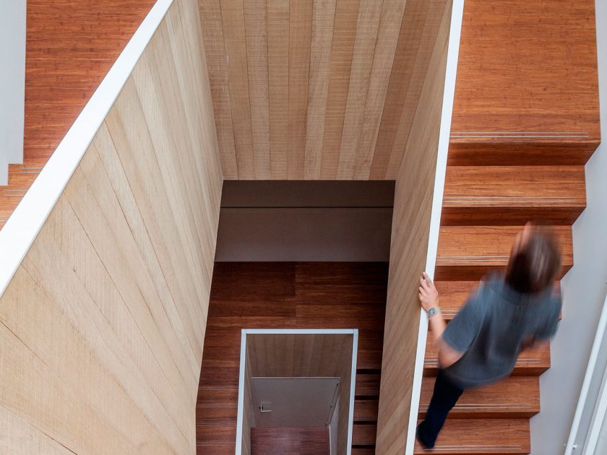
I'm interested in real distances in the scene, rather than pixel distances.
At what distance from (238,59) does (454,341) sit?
195 cm

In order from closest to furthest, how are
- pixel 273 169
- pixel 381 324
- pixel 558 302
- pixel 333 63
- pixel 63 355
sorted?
pixel 63 355 → pixel 558 302 → pixel 333 63 → pixel 273 169 → pixel 381 324

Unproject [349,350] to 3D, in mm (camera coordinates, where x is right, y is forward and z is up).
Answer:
(431, 5444, -1158)

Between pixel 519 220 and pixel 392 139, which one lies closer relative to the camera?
pixel 519 220

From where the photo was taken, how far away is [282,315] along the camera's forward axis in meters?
5.48

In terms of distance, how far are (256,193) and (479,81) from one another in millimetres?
2739

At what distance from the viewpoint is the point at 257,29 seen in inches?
124

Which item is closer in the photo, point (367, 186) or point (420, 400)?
point (420, 400)

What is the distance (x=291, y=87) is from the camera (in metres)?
3.45

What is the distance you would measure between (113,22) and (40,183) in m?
2.15

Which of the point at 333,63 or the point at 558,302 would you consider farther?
the point at 333,63

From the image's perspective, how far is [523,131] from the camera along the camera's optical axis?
3.00 meters

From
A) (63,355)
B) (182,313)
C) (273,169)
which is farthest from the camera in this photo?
(273,169)

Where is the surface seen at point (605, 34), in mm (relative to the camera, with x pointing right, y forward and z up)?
(1553, 2971, 993)

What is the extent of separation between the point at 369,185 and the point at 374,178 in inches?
53.6

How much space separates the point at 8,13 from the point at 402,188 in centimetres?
242

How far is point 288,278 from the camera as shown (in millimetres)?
5692

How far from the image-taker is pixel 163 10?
2107 mm

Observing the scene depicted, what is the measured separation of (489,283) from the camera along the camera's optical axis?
2.22m

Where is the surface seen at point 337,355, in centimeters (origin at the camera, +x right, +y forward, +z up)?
(34, 581, -129)

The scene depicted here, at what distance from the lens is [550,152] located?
2993 millimetres

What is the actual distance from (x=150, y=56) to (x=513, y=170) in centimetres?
201

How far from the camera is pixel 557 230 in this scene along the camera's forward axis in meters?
3.05
